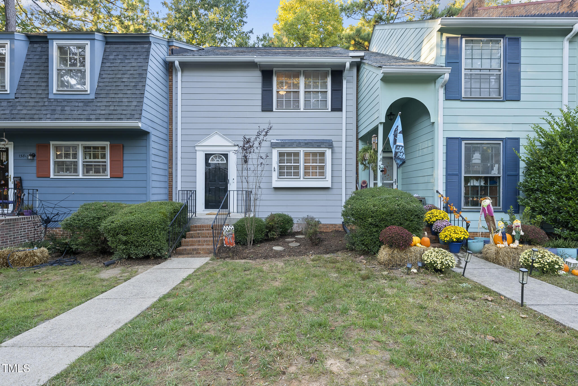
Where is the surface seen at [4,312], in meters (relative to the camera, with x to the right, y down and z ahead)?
(-3.46, 1.46, 3.52)

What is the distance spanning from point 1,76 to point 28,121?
186 centimetres

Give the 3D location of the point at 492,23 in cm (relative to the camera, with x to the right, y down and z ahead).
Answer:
(520, -432, 738)

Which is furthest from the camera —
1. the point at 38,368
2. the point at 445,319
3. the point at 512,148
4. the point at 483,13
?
the point at 483,13

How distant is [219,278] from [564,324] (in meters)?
4.40

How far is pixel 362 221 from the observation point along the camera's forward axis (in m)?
5.96

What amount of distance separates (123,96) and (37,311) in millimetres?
6281

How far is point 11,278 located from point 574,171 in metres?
11.3

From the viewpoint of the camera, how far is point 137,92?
26.4ft

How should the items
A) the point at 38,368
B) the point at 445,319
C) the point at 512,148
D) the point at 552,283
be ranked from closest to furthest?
the point at 38,368, the point at 445,319, the point at 552,283, the point at 512,148

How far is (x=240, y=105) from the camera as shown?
30.4 feet

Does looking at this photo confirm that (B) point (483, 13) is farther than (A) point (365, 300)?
Yes

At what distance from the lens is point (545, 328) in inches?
118

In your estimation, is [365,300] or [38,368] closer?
[38,368]

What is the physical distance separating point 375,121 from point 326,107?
2104 millimetres

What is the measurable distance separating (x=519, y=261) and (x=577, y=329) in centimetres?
287

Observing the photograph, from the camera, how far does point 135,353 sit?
8.41ft

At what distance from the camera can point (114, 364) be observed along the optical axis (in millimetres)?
2410

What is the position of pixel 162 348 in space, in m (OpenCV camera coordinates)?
(-1.15, 1.43, 2.64)

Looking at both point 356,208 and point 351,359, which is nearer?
point 351,359

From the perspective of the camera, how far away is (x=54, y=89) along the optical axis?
8.11 m

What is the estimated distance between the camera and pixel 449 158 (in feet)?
25.0

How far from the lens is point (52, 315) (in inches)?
137
